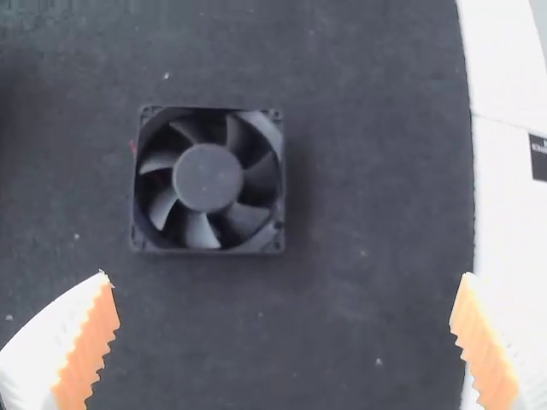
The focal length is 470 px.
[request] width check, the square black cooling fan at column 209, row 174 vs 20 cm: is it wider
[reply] no
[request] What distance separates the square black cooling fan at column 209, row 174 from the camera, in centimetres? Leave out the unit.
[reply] 28.3
